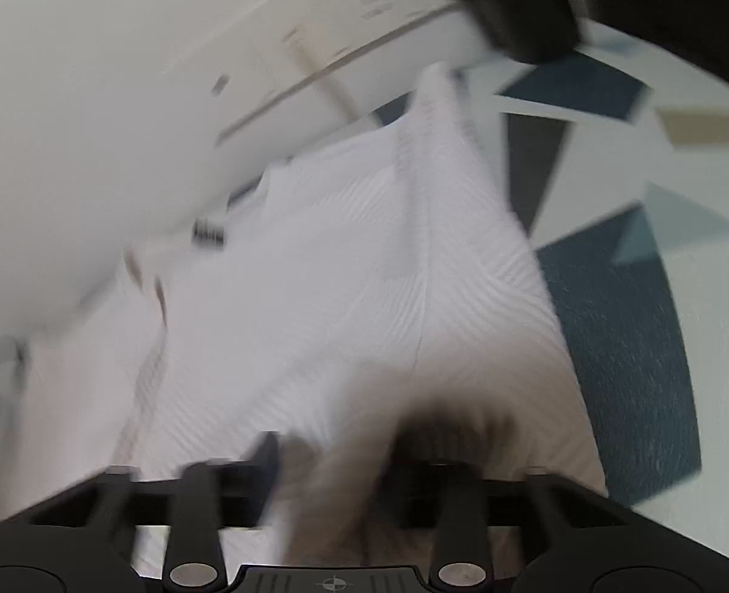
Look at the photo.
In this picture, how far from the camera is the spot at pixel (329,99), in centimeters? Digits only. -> 44
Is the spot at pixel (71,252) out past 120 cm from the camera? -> no
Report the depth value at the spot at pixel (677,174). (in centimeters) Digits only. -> 21
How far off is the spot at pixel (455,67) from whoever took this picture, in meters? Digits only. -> 0.43
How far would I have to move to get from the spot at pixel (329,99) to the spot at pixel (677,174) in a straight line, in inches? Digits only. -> 13
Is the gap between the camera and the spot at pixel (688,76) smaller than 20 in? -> yes
